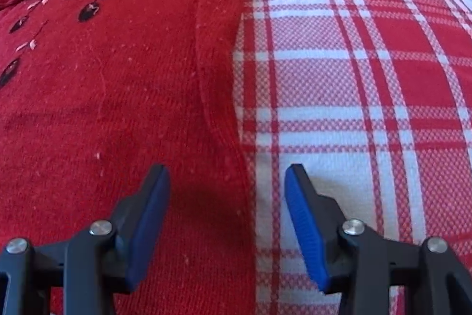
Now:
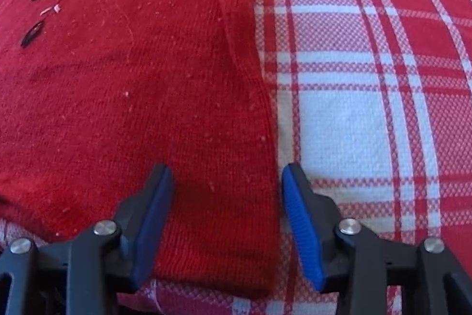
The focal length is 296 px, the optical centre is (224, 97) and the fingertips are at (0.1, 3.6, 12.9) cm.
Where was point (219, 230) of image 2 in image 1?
[194, 304]
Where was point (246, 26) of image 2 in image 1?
[221, 81]
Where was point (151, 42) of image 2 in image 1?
[123, 94]
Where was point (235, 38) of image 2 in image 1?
[210, 97]
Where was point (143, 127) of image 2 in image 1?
[115, 193]
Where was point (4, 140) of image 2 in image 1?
out of view
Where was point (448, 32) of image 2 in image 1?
[444, 75]
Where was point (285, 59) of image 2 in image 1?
[265, 116]
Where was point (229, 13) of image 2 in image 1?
[203, 67]
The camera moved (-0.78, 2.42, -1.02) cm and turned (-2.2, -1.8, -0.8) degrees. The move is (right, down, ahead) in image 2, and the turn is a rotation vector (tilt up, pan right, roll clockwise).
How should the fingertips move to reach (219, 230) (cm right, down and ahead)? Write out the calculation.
Match in image 1: (194, 304)
Lens distortion: too large to triangulate
Depth ≈ 10.7 cm
Right of the camera ≈ -0.2 cm
Down from the camera ≈ 5.2 cm
From the fingertips = (right, down, depth) - fingertips = (-0.2, 5.2, 10.7) - (0.1, 3.6, 12.9) = (-0.3, 1.6, -2.2) cm
Would closing now pinch that exact spot? maybe
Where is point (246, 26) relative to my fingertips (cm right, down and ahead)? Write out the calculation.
Match in image 1: (221, 81)
Lens distortion: small
Corrected for the turn = (221, 81) rotated by (2.2, 1.8, 0.8) degrees = (231, 70)
Disparity in y = 70 - 26 = 44 px
Pixels from centre = 70 - 97 = -27 px
Depth = (focal length * move down - pixels from centre * move ahead) / disparity = (296 * 2.42 - (-27) * (-1.02)) / 44 = (716.32 - 27.54) / 44 = 688.78 / 44 = 15.7 cm
Right of the camera = (x - centre x) * depth / focal length = (246 - 224) * 15.7 / 296 = 1.2 cm
Down from the camera = (y - centre y) * depth / focal length = (26 - 97) * 15.7 / 296 = -3.8 cm
From the fingertips = (right, down, depth) - fingertips = (1.2, -3.8, 15.7) - (0.1, 3.6, 12.9) = (1.1, -7.4, 2.8) cm
Would closing now pinch that exact spot? no
